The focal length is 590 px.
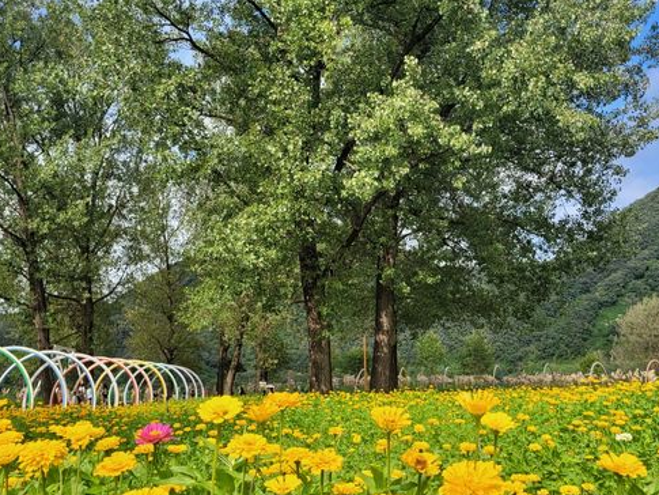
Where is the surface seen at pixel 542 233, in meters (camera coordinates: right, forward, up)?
(6.47, 17.75, 0.44)

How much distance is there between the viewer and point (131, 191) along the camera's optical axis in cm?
2546

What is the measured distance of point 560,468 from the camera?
5.45 m

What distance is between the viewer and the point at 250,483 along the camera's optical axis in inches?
108

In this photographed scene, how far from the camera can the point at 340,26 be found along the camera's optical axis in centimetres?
1474

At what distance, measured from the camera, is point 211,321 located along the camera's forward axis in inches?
1136

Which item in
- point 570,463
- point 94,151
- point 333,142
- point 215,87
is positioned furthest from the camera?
point 94,151

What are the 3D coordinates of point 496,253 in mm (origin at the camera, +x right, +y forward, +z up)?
(4752, 16708, -166)

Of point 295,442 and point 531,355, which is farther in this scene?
point 531,355

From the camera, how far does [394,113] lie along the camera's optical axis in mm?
12764

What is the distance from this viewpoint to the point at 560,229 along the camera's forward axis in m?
17.9

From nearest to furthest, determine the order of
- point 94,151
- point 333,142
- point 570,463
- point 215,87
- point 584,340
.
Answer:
point 570,463 < point 333,142 < point 215,87 < point 94,151 < point 584,340

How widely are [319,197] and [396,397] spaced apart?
5.03 meters

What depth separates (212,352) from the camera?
51929 millimetres

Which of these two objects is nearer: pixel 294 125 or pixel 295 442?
pixel 295 442

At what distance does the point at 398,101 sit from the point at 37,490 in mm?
11088

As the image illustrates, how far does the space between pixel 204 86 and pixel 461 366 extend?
4829 cm

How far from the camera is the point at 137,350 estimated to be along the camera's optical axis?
1528 inches

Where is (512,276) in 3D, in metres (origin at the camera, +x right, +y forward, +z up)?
(5.56, 17.85, -0.88)

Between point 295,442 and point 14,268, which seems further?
point 14,268

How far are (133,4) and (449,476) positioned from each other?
16.0 m

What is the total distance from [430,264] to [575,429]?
38.3 feet

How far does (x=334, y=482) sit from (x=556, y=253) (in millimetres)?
16050
